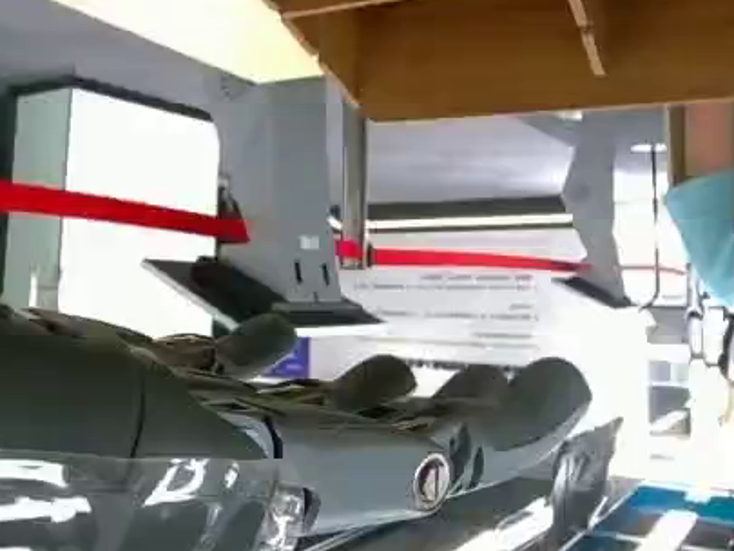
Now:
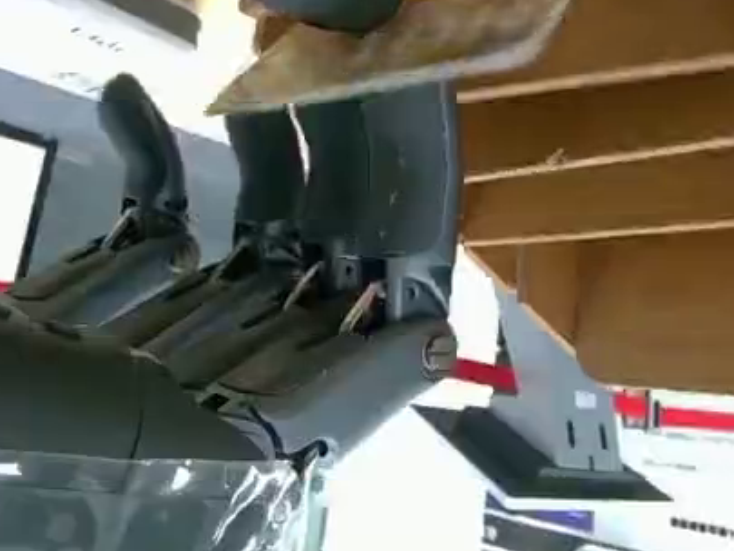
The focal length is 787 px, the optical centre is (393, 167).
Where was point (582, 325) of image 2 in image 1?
[362, 79]
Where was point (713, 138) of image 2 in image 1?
out of view
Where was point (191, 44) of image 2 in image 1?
out of view
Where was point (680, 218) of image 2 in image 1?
out of view
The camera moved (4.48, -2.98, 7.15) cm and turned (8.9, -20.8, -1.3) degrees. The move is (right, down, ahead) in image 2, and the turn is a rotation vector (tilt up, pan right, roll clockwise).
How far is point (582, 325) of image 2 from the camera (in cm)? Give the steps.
Same point in image 1: (362, 79)
Lens distortion: small
Corrected for the turn = (362, 79) rotated by (-8.9, 20.8, 1.3) degrees = (658, 204)
Shift in y = 204 - 325 = -121 px
Pixels from centre = 204 - 167 = 37 px
Depth = (focal length * move down - pixels from centre * move ahead) / shift = (787 * (-2.98) - 37 * 7.15) / (-121) = (-2345.26 - 264.55) / (-121) = -2609.81 / (-121) = 21.6 cm
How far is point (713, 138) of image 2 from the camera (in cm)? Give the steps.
Same point in image 1: out of view, so can't triangulate
Estimated depth ~ 13.7 cm
